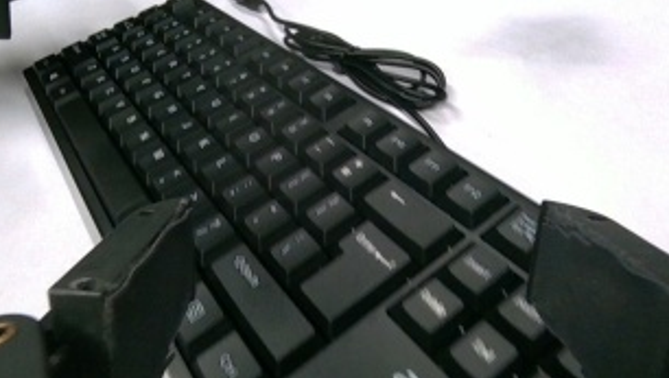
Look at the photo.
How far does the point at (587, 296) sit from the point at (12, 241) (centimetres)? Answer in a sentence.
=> My estimate is 23.2 centimetres.
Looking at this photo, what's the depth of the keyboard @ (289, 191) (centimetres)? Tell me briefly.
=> 18.1 centimetres or so.
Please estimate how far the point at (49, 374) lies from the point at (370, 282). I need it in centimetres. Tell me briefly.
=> Straight line: 10.5 centimetres.
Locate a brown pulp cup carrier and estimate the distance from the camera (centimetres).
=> This photo doesn't show any brown pulp cup carrier.
